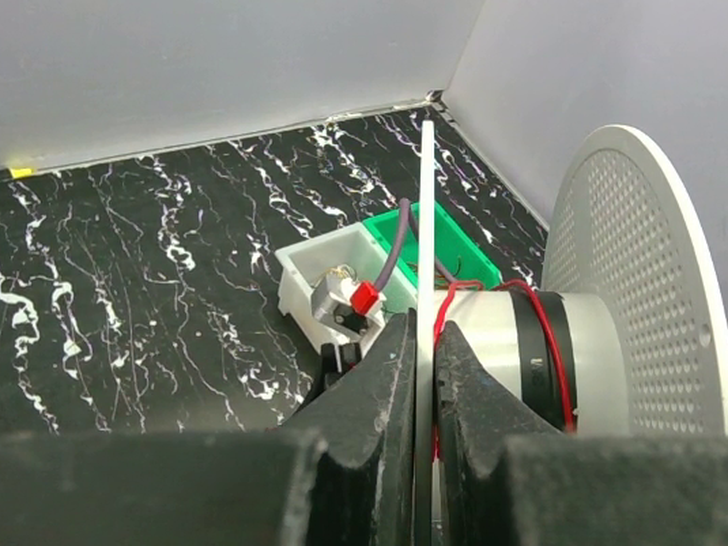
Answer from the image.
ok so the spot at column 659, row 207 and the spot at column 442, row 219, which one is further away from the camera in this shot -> The spot at column 442, row 219.
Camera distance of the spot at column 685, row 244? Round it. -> About 13 cm.
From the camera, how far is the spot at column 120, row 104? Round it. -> About 78 cm.
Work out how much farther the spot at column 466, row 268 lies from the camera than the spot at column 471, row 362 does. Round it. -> About 66 cm.
